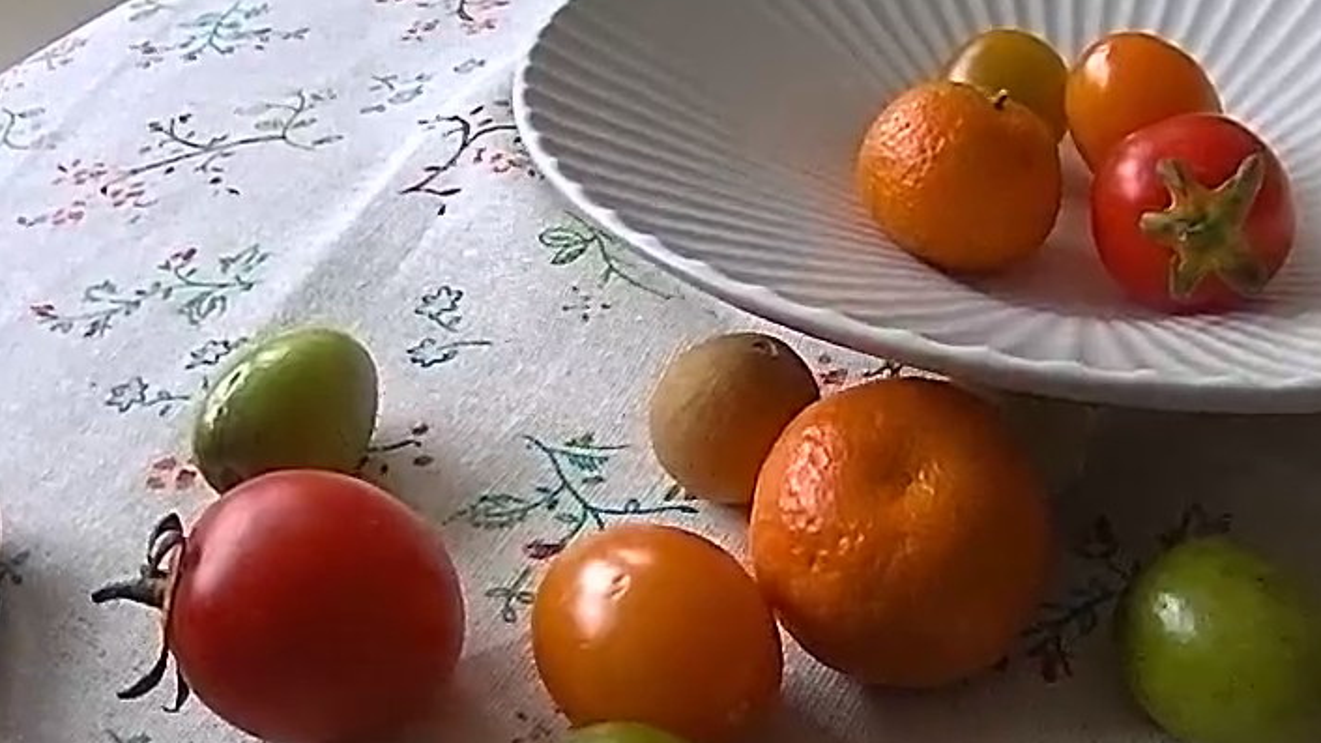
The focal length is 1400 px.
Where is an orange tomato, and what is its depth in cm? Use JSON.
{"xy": [650, 622], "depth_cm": 16.8}
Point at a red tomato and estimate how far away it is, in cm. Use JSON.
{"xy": [1190, 199], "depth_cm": 20.6}
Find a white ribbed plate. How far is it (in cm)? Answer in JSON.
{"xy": [702, 98], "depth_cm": 25.9}
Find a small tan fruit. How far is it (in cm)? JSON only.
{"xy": [723, 403], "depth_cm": 20.6}
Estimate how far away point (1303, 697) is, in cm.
15.5
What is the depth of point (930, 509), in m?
0.167
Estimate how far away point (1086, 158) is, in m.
0.251
